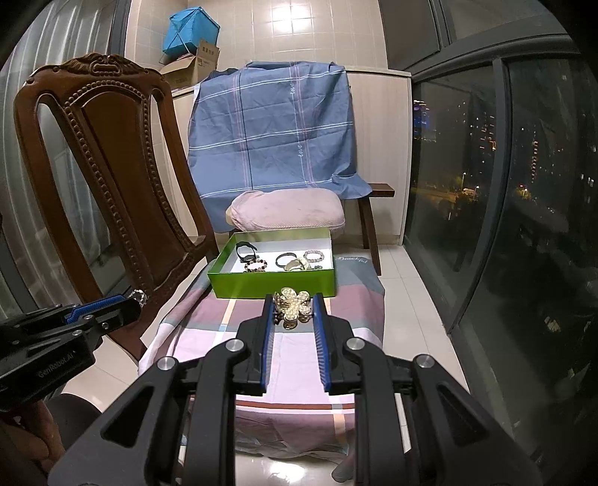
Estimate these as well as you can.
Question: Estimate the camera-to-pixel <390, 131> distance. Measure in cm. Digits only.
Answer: 111.5

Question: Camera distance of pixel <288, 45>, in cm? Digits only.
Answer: 121.3

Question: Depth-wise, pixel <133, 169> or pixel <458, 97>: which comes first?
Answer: pixel <133, 169>

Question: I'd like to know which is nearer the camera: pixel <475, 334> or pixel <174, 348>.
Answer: pixel <174, 348>

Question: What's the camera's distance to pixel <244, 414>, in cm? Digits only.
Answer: 26.9

